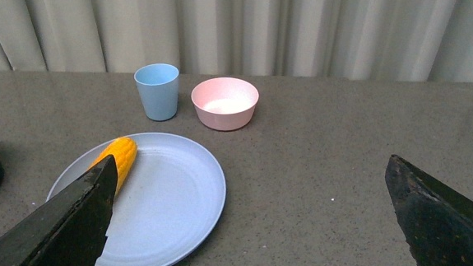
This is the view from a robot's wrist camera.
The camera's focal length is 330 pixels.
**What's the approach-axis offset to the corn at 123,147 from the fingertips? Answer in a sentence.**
The remaining forward travel before the fingers are even with the corn at 123,147 is 288 mm.

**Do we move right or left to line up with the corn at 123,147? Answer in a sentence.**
Horizontally, the corn at 123,147 is offset from the gripper to the left.

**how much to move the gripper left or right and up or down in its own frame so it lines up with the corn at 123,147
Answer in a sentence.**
The gripper should go 145 mm to the left and 237 mm down.

